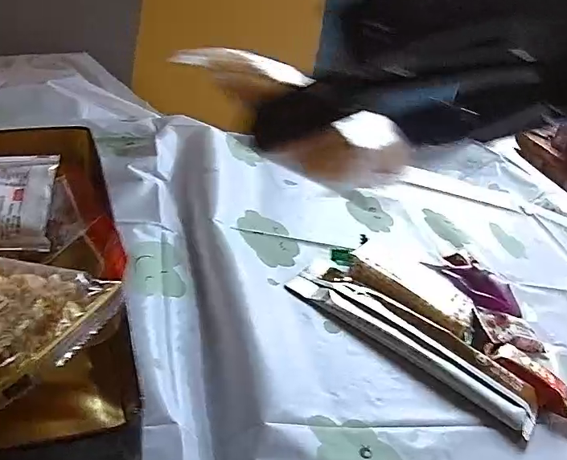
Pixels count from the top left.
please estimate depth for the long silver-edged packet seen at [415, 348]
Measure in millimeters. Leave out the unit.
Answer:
272
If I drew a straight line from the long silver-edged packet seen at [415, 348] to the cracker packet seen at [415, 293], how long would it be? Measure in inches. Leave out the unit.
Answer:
1.9
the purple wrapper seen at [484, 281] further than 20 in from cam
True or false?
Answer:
false
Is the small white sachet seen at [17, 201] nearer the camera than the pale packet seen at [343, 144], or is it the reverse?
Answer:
pale packet
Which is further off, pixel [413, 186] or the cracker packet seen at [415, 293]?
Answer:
pixel [413, 186]
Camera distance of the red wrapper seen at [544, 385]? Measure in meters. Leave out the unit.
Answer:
0.272
